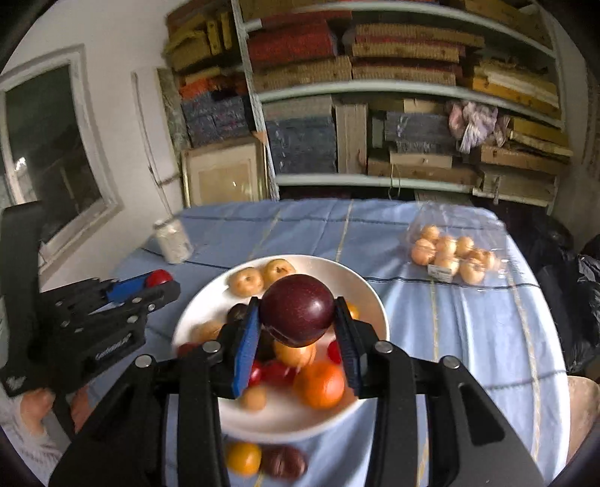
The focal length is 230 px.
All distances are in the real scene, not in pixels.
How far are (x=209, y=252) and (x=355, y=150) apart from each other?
3.316 ft

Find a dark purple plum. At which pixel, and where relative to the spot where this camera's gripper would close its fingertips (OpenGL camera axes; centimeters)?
[296, 315], offset (-0.1, 0.4, 2.4)

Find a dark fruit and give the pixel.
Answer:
(285,463)

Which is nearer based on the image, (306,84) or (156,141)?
(306,84)

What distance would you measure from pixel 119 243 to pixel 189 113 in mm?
996

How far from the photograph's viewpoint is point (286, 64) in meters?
0.902

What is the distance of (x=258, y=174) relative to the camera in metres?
1.249

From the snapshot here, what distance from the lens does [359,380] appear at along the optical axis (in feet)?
0.220

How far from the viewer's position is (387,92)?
3.098 feet

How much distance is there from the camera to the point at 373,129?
3.581ft

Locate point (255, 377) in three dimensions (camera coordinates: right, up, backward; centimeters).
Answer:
(-4.2, -13.2, -20.3)

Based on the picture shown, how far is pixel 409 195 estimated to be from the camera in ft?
3.726

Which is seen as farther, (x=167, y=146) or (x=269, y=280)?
(x=167, y=146)

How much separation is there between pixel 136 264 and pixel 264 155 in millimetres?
958

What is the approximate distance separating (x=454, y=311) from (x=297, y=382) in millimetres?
226

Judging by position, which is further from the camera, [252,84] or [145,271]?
[252,84]

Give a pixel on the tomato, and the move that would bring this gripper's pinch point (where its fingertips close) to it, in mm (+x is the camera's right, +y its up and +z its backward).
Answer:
(159, 278), offset (-123, 8, -49)

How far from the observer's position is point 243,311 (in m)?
0.275

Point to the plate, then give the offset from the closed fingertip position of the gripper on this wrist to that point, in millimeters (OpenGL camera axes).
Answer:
(360, 289), offset (79, -17, -150)

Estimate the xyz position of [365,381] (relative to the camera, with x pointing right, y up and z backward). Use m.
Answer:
(0.023, -0.045, -0.065)

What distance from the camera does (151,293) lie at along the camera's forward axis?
0.497 ft
